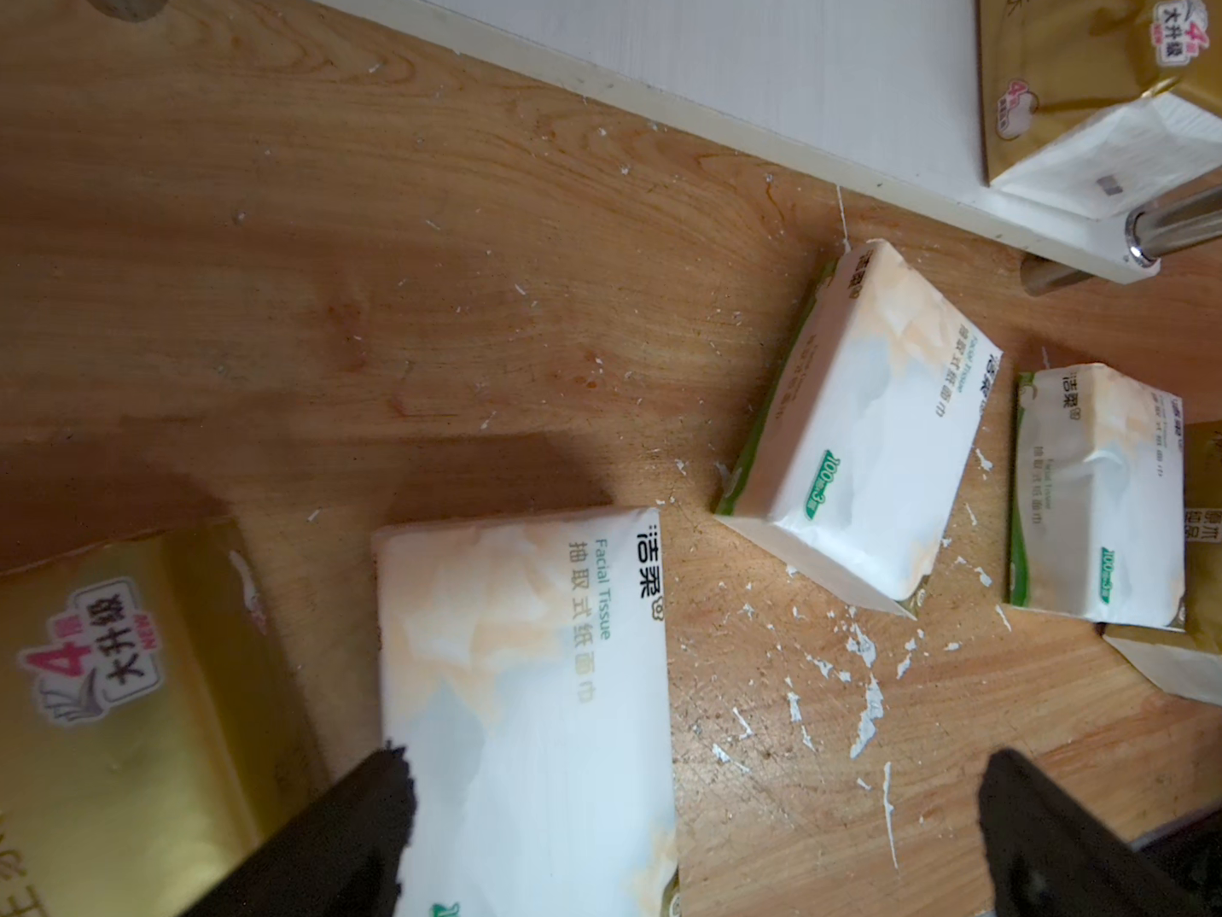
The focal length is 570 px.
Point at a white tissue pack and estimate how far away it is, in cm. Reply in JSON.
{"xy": [1096, 536], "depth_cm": 30.0}
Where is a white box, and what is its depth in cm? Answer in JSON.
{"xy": [521, 610], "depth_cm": 17.4}
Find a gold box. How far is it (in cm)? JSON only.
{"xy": [90, 753], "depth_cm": 11.8}
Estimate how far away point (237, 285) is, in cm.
19.4
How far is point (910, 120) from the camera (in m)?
0.248
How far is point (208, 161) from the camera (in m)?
0.193
